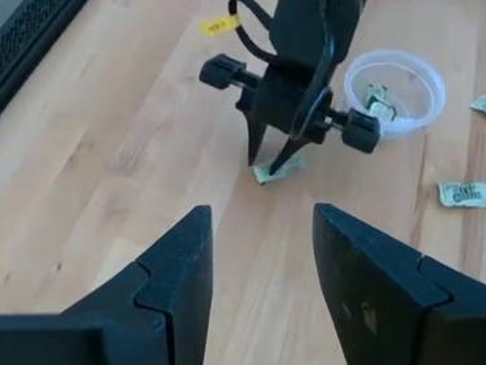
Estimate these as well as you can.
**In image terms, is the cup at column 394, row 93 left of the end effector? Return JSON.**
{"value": false}

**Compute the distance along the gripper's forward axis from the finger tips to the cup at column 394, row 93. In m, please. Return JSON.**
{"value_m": 0.397}

